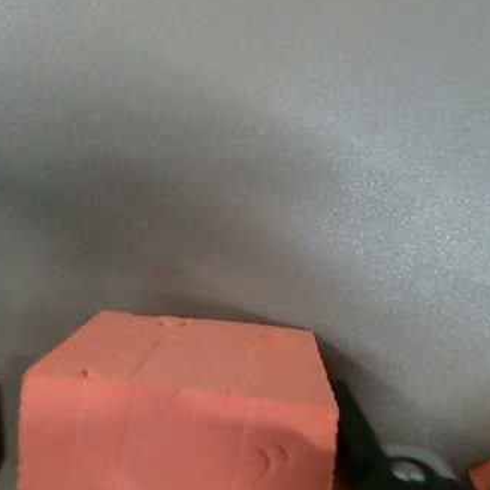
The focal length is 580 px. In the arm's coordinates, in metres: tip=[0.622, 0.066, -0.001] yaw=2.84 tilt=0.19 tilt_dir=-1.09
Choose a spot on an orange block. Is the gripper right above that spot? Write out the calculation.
Orange block: at (171, 429)
Going straight down, the gripper lands at: (161, 395)
Gap right in the picture ≈ 0.013 m
Gap up in the picture ≈ 0.012 m (as if seen from straight overhead; perspective puts the point's pixel below the landing spot)
Picture right, in the arm's axes = (cos(yaw), sin(yaw)) = (cos(2.84), sin(2.84)) = (-0.955, 0.297)
Picture up, in the arm's axes = (-sin(yaw), cos(yaw)) = (-0.297, -0.955)
Move = gap right × picture right + gap up × picture up = 0.013 × (-0.955, 0.297) + 0.012 × (-0.297, -0.955) = (-0.016, -0.008) m
Goal = tip + move = (0.622, 0.066) + (-0.016, -0.008) = (0.606, 0.058) m
Length of the move = √((-0.016)² + (-0.008)²) = 0.018 m
Lined up (within 0.02 m)? 0.018 < 0.02, so yes
